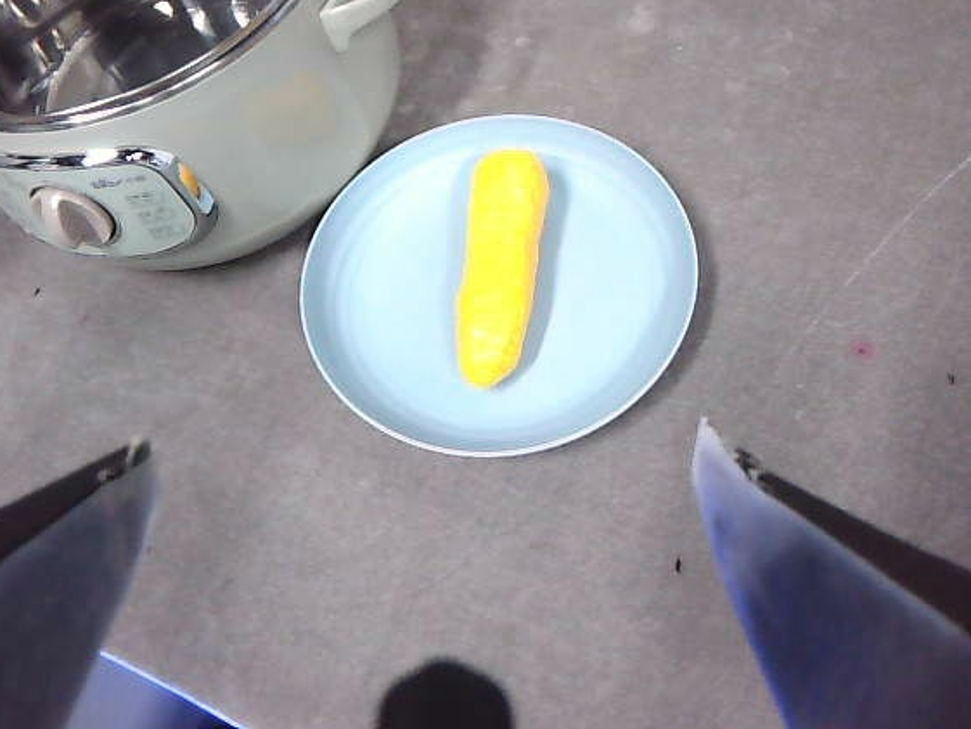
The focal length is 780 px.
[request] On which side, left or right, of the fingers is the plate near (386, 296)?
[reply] left
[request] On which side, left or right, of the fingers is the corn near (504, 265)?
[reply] right
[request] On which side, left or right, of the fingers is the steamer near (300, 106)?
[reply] left
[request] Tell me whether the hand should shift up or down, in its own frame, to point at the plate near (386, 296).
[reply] down
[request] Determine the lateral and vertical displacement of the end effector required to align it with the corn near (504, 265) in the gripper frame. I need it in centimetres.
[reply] right: 3.5 centimetres, down: 4.3 centimetres
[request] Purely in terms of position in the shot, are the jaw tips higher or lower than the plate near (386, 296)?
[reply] lower
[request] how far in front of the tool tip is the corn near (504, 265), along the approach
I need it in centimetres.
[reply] 24.2 centimetres
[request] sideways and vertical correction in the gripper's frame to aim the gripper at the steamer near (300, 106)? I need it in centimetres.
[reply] left: 6.3 centimetres, up: 2.8 centimetres
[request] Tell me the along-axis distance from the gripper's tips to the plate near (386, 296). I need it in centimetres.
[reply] 27.5 centimetres
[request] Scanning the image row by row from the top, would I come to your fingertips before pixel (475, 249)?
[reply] no
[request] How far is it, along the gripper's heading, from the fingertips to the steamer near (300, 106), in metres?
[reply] 0.272 metres
